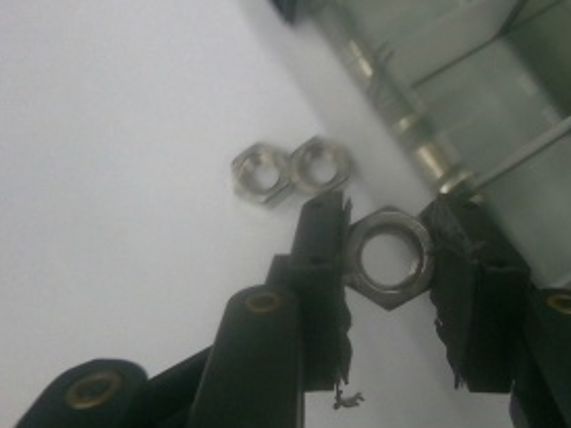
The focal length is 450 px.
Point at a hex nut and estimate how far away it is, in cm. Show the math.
Position in the image: (262, 154)
Edges: (260, 144), (260, 202)
Apparent size = 202 - 144 = 58 px
Physical size ≈ 2.1 cm
Depth = focal length × physical size / apparent size = 450 × 2.1 / 58 = 16.3 cm
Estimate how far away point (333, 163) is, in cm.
17.1
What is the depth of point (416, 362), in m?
0.162
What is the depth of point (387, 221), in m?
0.100
